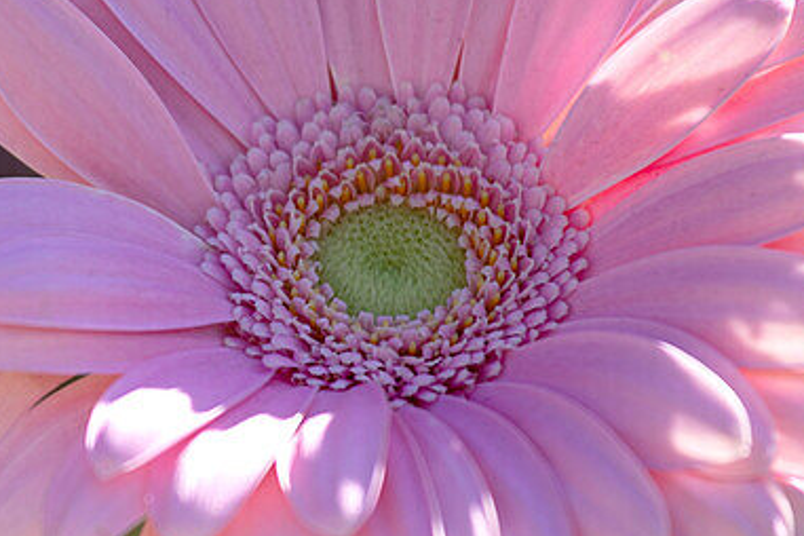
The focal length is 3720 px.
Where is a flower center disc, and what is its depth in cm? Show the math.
Pixel: (393, 243)
Edges: (203, 239), (583, 243)
Span in pixels = √((583 - 203)² + (243 - 239)²) = 380 px
True span ≈ 3.0 cm
Distance = focal length × true span / span in pixels = 3720 × 3.0 / 380 = 29.4 cm
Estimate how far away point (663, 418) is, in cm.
26.8
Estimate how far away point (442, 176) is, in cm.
29.8
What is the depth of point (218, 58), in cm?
30.0
